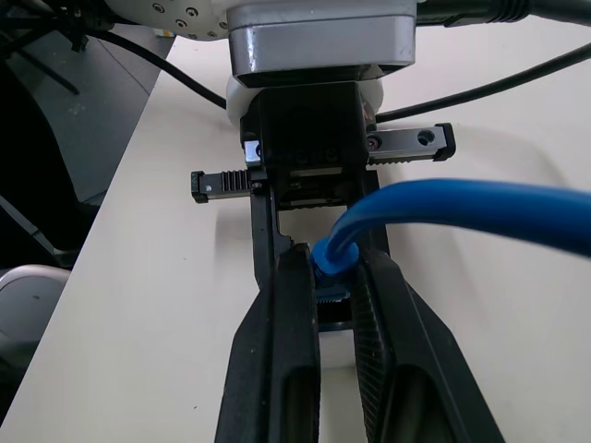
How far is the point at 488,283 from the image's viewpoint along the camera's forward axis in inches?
6.31

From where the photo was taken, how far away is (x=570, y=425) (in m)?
0.129

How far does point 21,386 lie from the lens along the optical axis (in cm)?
14.9

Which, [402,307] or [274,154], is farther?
[274,154]

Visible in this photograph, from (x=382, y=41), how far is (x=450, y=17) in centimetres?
3.2

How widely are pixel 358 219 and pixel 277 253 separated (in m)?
0.066

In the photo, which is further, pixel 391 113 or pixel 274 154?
pixel 391 113

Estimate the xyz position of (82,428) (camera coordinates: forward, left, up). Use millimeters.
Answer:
(138, 80, -79)

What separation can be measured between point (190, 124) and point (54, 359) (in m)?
0.146

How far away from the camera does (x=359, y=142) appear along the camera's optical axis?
120 millimetres

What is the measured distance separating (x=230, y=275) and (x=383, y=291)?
0.106 meters

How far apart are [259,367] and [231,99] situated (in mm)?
104

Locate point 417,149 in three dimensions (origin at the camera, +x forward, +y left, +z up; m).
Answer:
(0.131, -0.045, 0.026)

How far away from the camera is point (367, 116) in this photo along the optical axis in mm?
133

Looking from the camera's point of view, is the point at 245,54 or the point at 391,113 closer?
the point at 245,54

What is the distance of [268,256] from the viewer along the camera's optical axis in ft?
0.418

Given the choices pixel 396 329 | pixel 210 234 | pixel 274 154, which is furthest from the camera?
pixel 210 234

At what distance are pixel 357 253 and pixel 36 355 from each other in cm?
15.3

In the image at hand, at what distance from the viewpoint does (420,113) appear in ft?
0.668

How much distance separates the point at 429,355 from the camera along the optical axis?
61mm

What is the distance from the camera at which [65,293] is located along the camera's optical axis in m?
0.170

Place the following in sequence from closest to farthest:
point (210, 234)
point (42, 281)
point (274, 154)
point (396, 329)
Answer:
1. point (396, 329)
2. point (274, 154)
3. point (210, 234)
4. point (42, 281)

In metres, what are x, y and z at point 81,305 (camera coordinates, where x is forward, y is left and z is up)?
(0.166, 0.096, -0.038)
